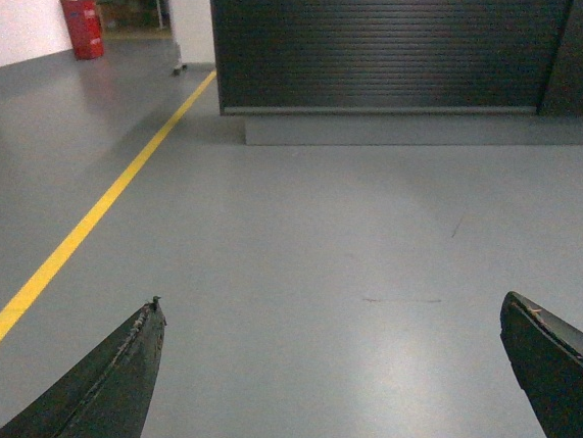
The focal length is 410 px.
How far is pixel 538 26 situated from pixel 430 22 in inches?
16.12

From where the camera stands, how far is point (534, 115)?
1.719m

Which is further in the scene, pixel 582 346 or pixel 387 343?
pixel 387 343

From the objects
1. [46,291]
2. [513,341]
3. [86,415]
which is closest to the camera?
[86,415]

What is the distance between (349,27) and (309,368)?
132.9 cm

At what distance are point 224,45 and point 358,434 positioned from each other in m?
1.488

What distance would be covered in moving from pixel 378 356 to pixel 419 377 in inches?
3.32

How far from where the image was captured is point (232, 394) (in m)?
0.737

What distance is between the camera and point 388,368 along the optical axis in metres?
0.780

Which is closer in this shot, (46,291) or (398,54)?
(46,291)

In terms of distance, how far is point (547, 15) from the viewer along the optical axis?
5.086 ft

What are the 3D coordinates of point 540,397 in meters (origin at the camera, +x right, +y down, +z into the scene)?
(0.052, 0.037, 0.084)

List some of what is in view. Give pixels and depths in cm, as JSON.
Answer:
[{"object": "checkout", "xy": [386, 39], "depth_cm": 161.3}]

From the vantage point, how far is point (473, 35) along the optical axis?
62.78 inches

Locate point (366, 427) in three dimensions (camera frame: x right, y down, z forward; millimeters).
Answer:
(126, 352, 684)

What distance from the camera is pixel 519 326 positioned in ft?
0.294

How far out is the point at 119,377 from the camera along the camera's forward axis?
78 mm

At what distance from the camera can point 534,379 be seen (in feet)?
0.280
